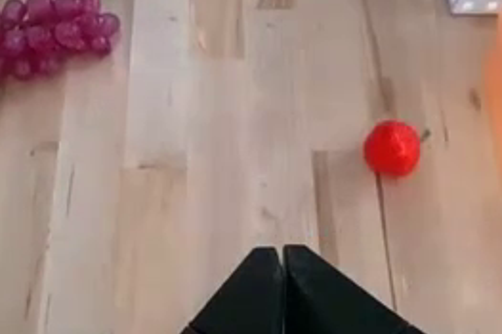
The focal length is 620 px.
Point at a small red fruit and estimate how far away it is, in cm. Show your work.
Pixel: (392, 144)
Endpoints: (393, 121), (393, 176)
Size in the image = 176 - 121 = 55 px
Physical size ≈ 3.7 cm
Distance from the camera = focal length * physical size / size in the image = 620 * 3.7 / 55 = 41.7 cm
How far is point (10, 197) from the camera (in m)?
0.42
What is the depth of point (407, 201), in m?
0.43
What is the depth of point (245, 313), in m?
0.08
